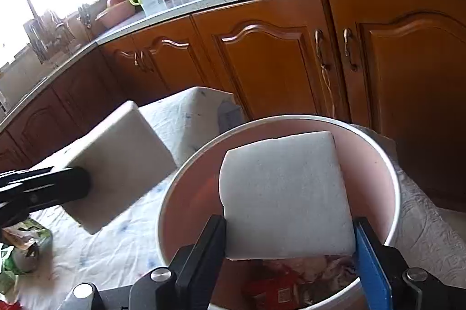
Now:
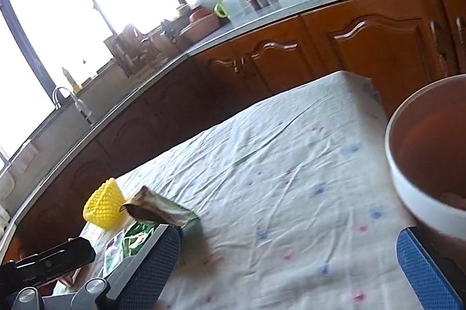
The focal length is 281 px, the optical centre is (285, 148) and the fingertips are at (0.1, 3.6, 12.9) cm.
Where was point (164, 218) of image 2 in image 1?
[14, 241]
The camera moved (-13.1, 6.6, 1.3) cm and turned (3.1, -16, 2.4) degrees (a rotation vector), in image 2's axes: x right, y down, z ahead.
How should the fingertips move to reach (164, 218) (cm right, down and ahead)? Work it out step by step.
Same point in image 1: (14, 241)
Lens distortion: too large to triangulate
Depth by eye ≈ 26.0 cm
Right of the camera ≈ -12.3 cm
Down from the camera ≈ 7.1 cm
From the fingertips = (right, down, depth) - fingertips = (-12.3, 7.1, 26.0) - (0.1, 3.6, 12.9) = (-12.4, 3.5, 13.1) cm
Between the fingers? no
